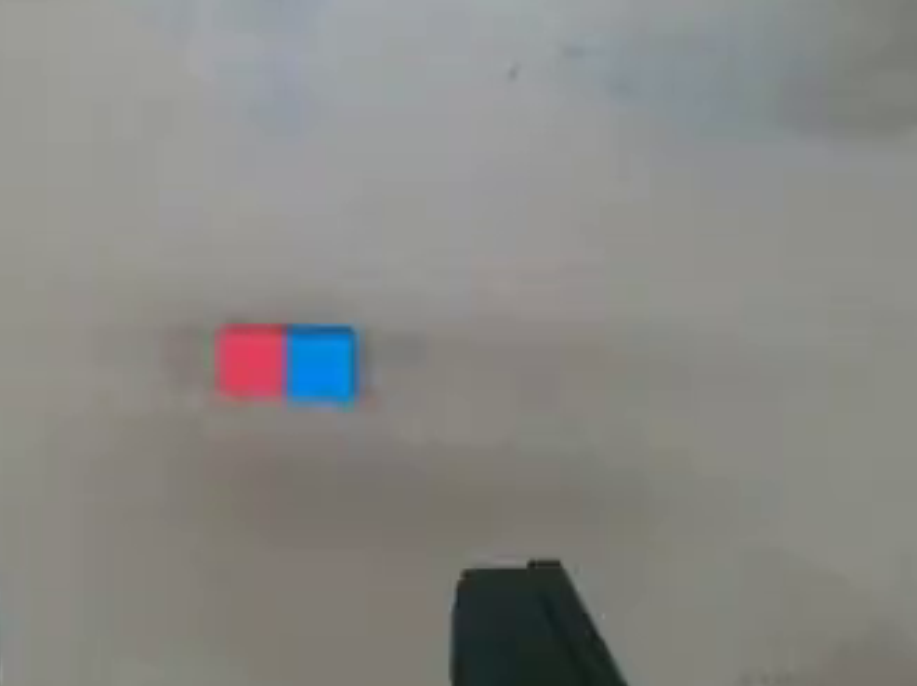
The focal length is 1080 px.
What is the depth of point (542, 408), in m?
0.599
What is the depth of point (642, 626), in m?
0.608
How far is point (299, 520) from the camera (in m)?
0.616
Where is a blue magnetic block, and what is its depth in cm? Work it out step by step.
Position in the image: (321, 352)
Edge pixels: (320, 327), (320, 402)
Apparent span = 402 - 327 = 75 px
Physical span: about 4.0 cm
Depth = focal length * physical span / apparent span = 1080 * 4.0 / 75 = 57.6 cm
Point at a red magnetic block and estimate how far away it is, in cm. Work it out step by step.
Position in the image: (252, 352)
Edge pixels: (250, 327), (250, 397)
Apparent span = 397 - 327 = 70 px
Physical span: about 3.7 cm
Depth = focal length * physical span / apparent span = 1080 * 3.7 / 70 = 57.1 cm
